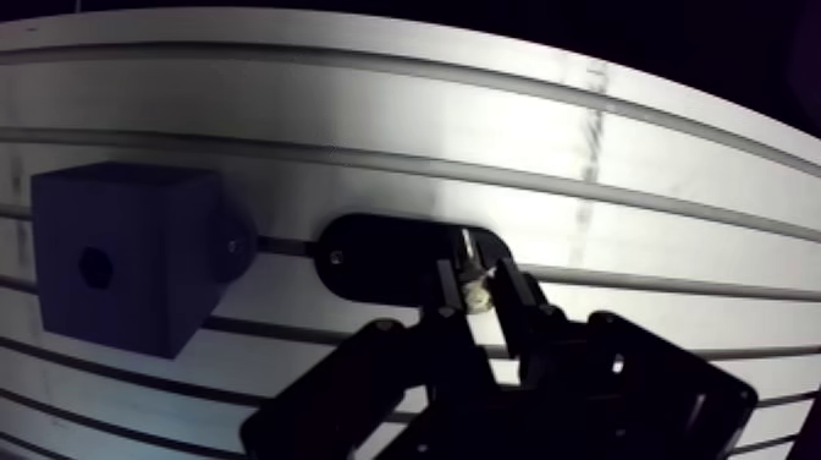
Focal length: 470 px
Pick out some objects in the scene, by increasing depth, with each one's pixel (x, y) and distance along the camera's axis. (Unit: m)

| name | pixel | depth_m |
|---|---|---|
| purple box with hole | [126, 257] | 0.170 |
| black oval plate | [368, 258] | 0.235 |

